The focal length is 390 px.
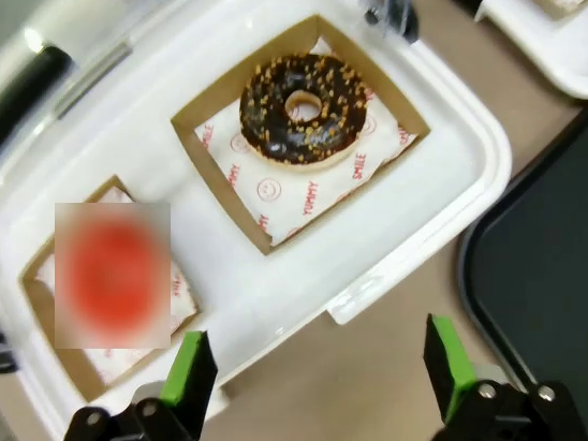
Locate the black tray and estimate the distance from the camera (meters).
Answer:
(561, 275), 0.252 meters

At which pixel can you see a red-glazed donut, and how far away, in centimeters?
(112, 275), 26.9 centimeters

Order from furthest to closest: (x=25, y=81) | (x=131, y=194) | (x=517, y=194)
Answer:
(x=131, y=194) → (x=517, y=194) → (x=25, y=81)

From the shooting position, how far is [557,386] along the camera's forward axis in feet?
0.264

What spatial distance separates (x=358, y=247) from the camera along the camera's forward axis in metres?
0.276

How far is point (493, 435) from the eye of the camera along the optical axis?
83 millimetres

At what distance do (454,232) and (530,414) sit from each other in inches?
7.18

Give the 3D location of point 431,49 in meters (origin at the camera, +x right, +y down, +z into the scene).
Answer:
(0.116, -0.143, 0.291)

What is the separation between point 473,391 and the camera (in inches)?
3.40

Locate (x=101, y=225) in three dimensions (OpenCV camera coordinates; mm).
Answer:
(-151, 5, 281)

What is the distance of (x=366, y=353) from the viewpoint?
0.270 meters

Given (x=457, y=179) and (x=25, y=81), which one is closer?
(x=25, y=81)

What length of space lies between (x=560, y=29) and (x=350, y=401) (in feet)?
1.215

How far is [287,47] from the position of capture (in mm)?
283

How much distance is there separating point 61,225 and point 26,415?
0.717 ft

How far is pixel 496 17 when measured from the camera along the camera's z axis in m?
0.265

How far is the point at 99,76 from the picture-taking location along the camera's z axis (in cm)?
31.6

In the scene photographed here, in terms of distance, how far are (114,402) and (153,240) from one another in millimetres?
150
